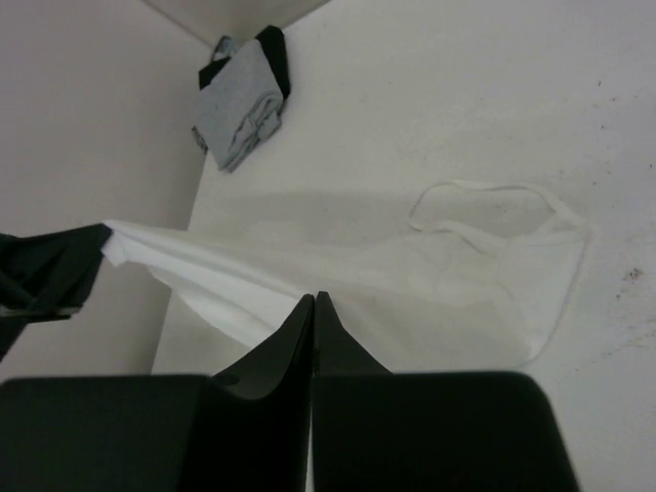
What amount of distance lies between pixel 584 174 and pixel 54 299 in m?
0.441

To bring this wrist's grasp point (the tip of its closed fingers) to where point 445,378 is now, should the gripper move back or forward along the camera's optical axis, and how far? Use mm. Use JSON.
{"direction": "back", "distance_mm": 116}

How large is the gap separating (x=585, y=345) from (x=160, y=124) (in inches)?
32.42

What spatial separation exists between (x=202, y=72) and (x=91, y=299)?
1.559 feet

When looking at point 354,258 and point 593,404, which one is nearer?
point 593,404

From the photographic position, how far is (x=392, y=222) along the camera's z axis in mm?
436

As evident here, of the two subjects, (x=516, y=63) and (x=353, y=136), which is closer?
(x=516, y=63)

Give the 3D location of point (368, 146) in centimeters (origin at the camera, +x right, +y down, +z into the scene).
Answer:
(4.7, -12.6, 49.2)

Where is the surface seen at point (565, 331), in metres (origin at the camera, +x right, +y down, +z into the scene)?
(0.174, 0.061, 0.296)

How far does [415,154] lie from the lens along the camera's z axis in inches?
17.22

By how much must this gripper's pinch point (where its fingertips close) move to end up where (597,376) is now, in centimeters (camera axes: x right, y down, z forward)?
(19.0, 6.9, 12.7)

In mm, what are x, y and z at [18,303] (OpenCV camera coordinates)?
(-245, 43, 314)

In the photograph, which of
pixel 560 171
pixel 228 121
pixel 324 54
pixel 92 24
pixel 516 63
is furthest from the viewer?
pixel 92 24

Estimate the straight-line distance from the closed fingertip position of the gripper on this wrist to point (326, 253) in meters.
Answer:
0.339

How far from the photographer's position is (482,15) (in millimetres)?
421

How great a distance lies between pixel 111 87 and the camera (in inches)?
29.71

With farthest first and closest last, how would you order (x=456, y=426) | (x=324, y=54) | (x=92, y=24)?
(x=92, y=24) → (x=324, y=54) → (x=456, y=426)

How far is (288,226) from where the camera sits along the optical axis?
0.565m

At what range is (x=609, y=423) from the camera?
0.869 ft

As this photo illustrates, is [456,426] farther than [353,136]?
No

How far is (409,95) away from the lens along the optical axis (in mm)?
465

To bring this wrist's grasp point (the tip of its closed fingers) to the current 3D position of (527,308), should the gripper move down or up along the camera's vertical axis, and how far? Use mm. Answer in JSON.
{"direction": "down", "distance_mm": 27}

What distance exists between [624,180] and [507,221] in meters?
0.087

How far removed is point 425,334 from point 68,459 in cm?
35.5

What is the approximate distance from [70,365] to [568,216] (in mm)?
801

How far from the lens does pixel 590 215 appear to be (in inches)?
11.93

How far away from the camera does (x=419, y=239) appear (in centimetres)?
40.3
